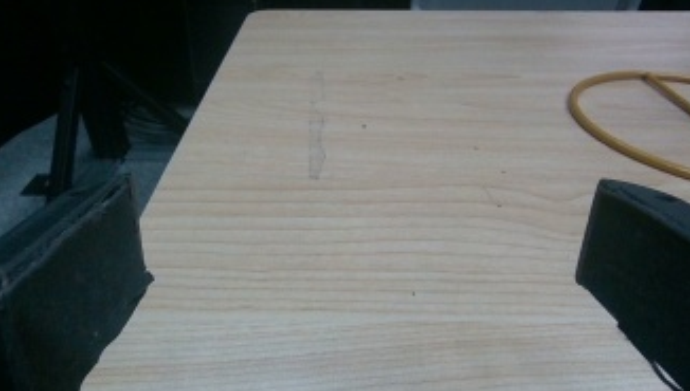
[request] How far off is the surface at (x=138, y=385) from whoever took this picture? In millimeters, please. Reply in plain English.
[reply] The surface at (x=138, y=385) appears at a camera distance of 140 millimeters.
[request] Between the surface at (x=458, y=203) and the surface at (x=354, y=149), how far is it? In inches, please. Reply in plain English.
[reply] The real-world distance between the surface at (x=354, y=149) and the surface at (x=458, y=203) is approximately 2.7 inches.
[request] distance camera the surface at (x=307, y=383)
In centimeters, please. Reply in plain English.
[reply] Measured from the camera, the surface at (x=307, y=383) is 14.4 centimeters away.
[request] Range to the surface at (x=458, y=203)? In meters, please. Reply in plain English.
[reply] The surface at (x=458, y=203) has a depth from the camera of 0.224 meters.
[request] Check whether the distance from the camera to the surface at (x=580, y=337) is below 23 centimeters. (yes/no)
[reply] yes
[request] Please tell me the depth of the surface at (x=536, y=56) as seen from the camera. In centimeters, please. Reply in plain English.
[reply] The surface at (x=536, y=56) lies at roughly 40.2 centimeters from the camera.
